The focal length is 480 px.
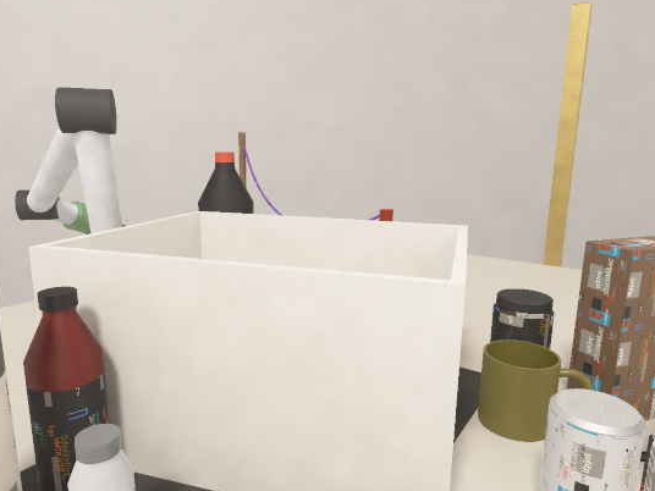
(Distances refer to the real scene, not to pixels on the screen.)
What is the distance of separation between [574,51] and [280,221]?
51.12 inches

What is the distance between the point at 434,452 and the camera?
0.374 meters

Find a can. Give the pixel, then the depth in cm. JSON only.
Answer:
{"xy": [588, 476], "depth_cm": 35.3}

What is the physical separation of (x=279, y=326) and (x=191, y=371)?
10.0 cm

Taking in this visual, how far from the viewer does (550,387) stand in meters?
0.524

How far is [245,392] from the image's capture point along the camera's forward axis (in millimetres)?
414

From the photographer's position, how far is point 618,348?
1.752 ft

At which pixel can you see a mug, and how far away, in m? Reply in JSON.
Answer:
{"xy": [519, 389], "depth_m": 0.522}

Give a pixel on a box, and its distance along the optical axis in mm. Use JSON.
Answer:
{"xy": [643, 315], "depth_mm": 539}

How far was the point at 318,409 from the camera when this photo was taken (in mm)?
397

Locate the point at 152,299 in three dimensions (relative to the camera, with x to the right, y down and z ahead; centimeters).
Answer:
(-15.7, 4.9, 42.4)

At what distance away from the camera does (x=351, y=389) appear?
38.5 centimetres

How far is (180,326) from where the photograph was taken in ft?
1.379

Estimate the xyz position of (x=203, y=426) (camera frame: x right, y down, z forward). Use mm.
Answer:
(-114, 166, 434)

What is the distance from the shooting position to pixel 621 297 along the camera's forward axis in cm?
52.8
